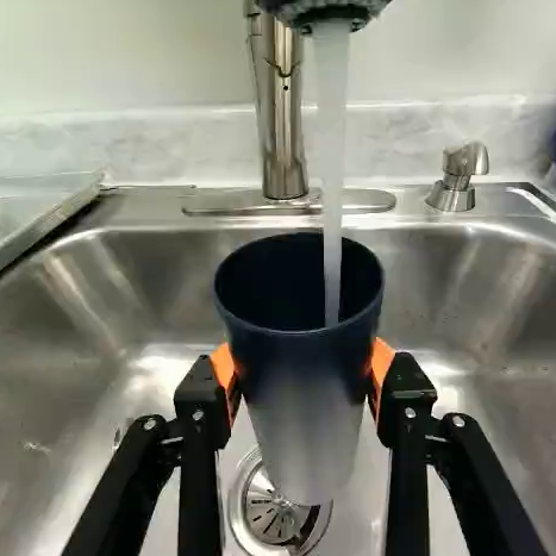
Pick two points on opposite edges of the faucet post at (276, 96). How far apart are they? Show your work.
Actual size ≈ 4.1 cm
Edge pixels: (256, 98), (300, 94)
Size in pixels = √((300 − 256)² + (98 − 94)²) = 44 px
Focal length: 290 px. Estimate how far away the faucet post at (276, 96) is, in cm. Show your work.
Distance = focal length × actual size ÷ size in pixels = 290 × 4.1 ÷ 44 = 27.0 cm
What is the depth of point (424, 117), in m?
0.355
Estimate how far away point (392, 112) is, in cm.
35.4
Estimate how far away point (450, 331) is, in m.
0.369
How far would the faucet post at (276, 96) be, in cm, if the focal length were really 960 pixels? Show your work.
Distance = focal length × actual size ÷ size in pixels = 960 × 4.1 ÷ 44 = 89.5 cm
